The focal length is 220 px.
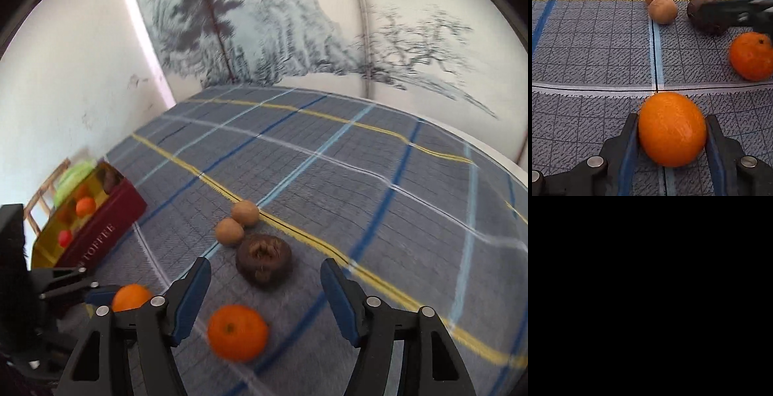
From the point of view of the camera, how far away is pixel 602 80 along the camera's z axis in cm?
14.6

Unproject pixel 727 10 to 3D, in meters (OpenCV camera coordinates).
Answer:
(0.047, -0.054, 0.122)

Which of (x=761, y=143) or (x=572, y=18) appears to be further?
(x=572, y=18)

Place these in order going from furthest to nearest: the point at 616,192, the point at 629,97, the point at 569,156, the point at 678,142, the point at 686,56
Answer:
the point at 686,56 > the point at 629,97 > the point at 569,156 > the point at 678,142 > the point at 616,192

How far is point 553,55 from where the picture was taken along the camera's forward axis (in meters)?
0.15

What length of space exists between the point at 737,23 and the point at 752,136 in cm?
7.5

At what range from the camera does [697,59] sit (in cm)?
16.2

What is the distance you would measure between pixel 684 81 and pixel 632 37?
5.6 centimetres

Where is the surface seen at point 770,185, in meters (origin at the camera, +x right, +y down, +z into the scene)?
(0.039, 0.032, 0.063)

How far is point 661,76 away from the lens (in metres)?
0.15

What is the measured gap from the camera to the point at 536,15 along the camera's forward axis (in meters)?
0.18

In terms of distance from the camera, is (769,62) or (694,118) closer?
(694,118)

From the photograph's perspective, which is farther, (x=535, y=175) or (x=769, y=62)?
(x=769, y=62)

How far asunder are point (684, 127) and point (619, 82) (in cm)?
6.6

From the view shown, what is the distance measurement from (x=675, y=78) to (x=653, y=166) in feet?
0.21

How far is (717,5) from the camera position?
0.13m

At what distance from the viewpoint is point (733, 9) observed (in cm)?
11.8

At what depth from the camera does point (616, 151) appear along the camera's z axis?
9.1 centimetres

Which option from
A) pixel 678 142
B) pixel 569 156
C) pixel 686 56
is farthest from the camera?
pixel 686 56

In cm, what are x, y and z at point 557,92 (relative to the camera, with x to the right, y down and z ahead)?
(-6.5, -0.2, 13.9)

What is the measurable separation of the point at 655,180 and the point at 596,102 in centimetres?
6.1

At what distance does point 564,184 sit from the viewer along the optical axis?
0.07 metres

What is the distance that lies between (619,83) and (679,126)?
0.06m
